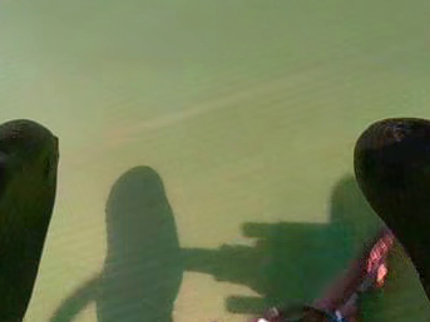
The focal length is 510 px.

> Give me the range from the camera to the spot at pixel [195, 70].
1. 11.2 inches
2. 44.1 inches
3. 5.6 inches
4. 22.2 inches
3
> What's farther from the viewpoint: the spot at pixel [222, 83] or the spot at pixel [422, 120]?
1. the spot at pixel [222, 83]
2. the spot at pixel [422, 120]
1
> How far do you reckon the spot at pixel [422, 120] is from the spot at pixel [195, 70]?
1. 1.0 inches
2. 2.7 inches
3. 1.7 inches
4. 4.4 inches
2
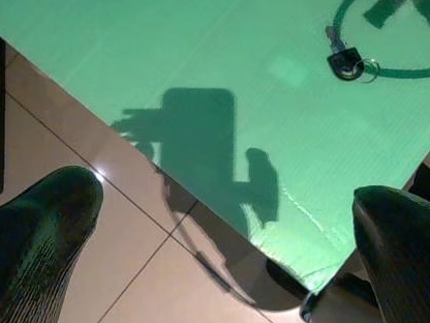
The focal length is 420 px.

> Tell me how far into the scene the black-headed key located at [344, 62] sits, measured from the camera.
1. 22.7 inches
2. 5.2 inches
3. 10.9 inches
3
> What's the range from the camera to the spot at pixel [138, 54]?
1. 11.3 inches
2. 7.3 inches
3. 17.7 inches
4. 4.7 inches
1
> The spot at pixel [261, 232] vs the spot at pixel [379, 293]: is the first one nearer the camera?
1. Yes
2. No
2
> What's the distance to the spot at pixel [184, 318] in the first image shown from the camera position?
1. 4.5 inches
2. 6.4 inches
1
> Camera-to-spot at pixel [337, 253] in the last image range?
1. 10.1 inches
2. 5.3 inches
1
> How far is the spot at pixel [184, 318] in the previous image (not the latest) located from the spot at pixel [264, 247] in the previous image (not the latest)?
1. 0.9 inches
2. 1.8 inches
1
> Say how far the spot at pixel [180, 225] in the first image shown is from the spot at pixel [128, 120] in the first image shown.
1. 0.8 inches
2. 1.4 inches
2
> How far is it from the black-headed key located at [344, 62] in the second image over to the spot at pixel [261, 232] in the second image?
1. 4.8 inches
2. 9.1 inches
1
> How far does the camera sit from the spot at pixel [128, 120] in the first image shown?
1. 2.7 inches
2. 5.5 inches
2
